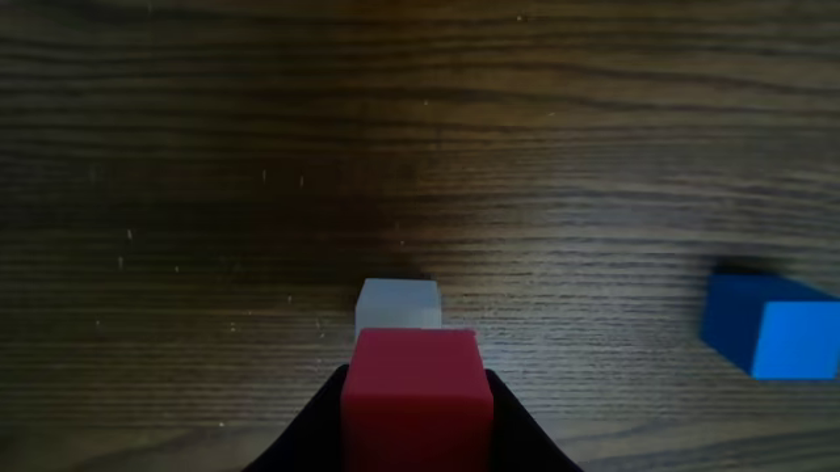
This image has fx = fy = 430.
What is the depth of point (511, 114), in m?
0.142
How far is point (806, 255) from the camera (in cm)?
15.0
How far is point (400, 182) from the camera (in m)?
0.147
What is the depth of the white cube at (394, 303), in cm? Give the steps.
Real size: about 2.7 cm
Opposite edges: (356, 307), (440, 300)
Size in the image = sqrt((440 - 356)^2 + (307 - 300)^2) = 84 px
Depth = focal length * real size / size in the image = 430 * 2.7 / 84 = 13.8 cm
